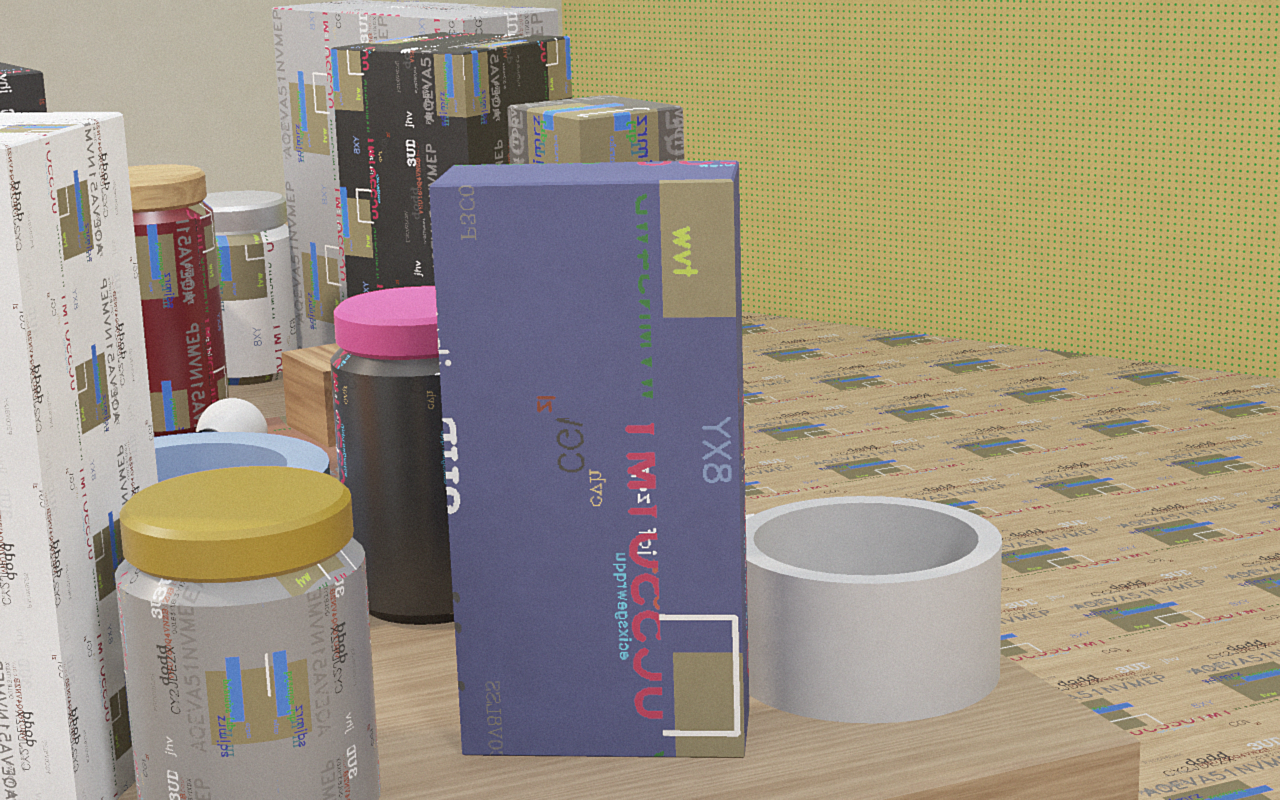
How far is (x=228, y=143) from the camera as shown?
401.3cm

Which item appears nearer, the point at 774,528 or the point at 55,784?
the point at 55,784

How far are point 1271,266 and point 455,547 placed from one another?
352.6 cm

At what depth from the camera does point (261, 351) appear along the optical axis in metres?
1.126

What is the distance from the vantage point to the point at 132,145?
382.5 centimetres

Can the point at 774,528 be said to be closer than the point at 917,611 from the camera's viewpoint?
No

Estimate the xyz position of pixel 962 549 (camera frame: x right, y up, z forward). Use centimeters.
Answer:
(11.2, -5.2, 72.7)

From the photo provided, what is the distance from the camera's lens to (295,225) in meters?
1.122

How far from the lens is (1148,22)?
156.15 inches

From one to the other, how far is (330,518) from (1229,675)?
2.198 m

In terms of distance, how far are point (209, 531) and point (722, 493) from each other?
0.155 metres

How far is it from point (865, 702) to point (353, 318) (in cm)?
23.0

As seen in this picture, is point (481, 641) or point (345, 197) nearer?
point (481, 641)

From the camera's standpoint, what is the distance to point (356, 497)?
2.520ft

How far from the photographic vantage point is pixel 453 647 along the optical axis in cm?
75.4

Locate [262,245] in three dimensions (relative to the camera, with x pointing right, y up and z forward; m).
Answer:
(-0.201, 0.082, 1.114)

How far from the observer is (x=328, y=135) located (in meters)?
1.083

